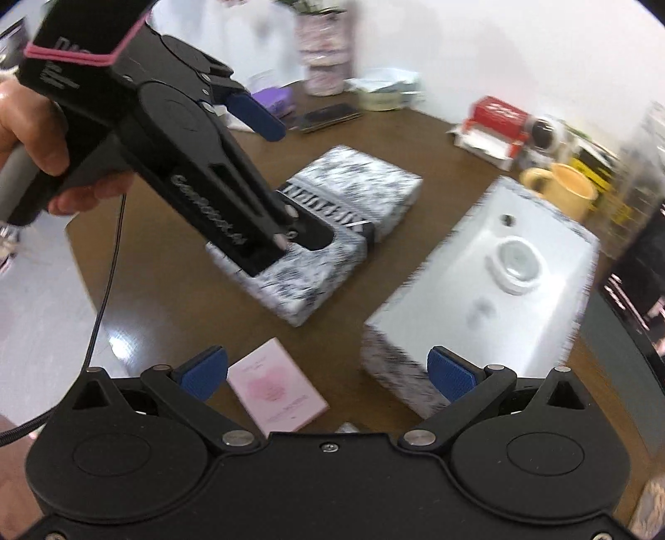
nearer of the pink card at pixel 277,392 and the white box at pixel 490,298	the pink card
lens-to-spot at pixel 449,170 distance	50.6 centimeters
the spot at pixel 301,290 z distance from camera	32.6 centimeters
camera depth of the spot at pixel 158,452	4.5 centimeters
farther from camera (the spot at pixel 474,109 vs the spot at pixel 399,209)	the spot at pixel 474,109
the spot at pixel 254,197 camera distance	10.7 centimeters
